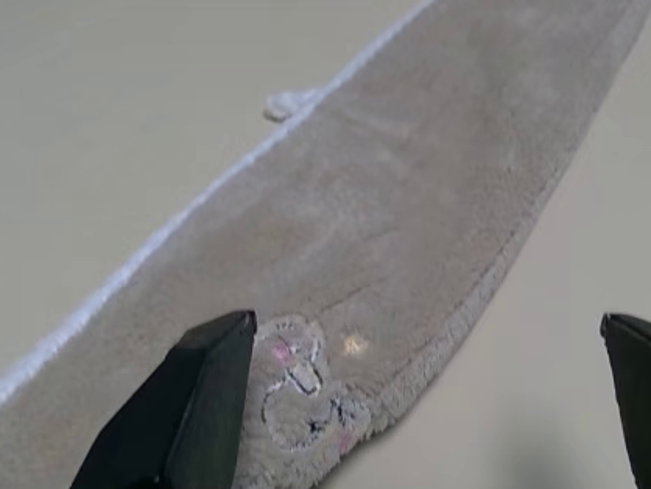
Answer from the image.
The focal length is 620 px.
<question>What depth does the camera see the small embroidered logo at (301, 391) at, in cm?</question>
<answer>16.2</answer>
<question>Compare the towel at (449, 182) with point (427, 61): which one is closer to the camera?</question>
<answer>towel at (449, 182)</answer>
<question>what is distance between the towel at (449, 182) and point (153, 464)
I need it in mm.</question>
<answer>173</answer>
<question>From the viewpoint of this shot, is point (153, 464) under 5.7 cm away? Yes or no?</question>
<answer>No</answer>
